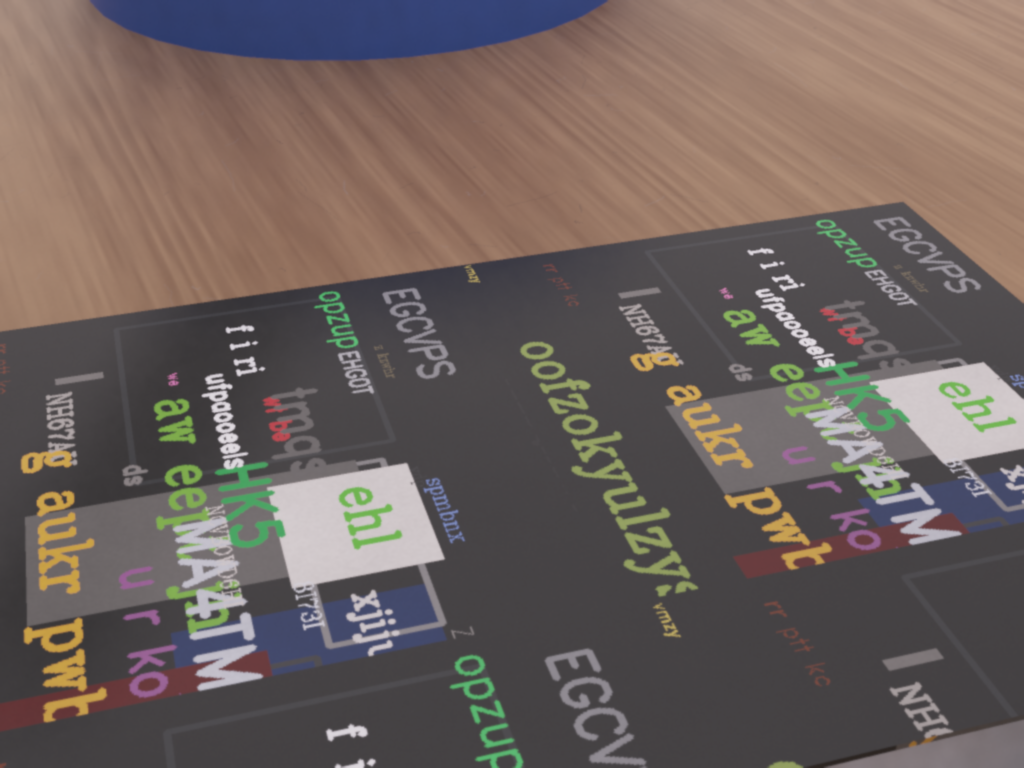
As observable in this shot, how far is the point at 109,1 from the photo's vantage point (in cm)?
47.6

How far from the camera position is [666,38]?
46.3 cm

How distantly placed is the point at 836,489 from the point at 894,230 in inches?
3.84

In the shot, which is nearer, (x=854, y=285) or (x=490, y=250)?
(x=854, y=285)

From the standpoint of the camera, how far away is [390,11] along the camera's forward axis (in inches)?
17.38

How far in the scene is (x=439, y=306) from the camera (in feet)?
0.956

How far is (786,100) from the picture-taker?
41.9cm

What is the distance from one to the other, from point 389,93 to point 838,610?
0.256m

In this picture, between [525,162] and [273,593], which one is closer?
[273,593]

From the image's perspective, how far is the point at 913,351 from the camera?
0.276m

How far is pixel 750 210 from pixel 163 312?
0.149m

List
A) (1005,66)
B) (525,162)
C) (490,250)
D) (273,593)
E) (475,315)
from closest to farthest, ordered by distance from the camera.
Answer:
(273,593) < (475,315) < (490,250) < (525,162) < (1005,66)

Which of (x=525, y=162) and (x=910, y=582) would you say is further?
(x=525, y=162)

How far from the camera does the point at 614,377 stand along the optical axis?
0.882 ft

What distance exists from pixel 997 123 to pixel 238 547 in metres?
0.268

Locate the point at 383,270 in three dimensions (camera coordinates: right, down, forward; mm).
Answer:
(-30, -26, 335)

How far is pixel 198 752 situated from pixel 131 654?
23 millimetres

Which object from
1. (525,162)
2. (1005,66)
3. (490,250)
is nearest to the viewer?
(490,250)

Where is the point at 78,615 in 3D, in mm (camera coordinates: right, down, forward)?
(-64, 34, 215)

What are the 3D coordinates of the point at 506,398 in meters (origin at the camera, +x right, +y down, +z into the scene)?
(-0.001, 0.003, 0.263)

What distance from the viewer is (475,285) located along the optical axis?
0.979 ft

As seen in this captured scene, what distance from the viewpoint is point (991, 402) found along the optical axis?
261 mm
